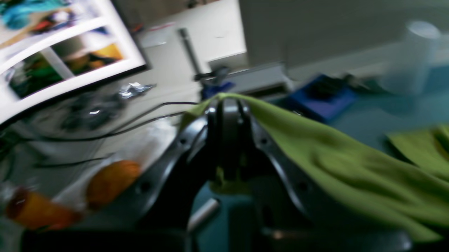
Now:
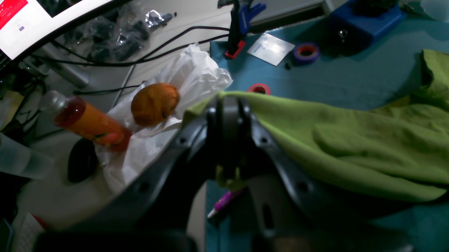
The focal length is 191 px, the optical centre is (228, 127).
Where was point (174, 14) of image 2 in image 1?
[155, 85]
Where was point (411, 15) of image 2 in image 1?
[364, 95]
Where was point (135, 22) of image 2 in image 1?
[115, 93]
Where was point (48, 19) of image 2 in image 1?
[14, 101]
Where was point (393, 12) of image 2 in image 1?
[343, 95]
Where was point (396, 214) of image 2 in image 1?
out of view
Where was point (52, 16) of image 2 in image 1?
[17, 98]
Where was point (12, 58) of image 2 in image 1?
out of view
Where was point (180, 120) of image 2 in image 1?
hidden
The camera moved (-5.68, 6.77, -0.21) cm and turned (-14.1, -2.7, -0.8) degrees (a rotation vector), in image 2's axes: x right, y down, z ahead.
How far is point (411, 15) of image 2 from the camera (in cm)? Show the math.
Same point in image 1: (364, 95)
Lens distortion: too large to triangulate
Estimated depth ≈ 38.5 cm
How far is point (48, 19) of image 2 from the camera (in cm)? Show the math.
Same point in image 1: (14, 101)
Lens distortion: too large to triangulate
Estimated depth ≈ 38.4 cm
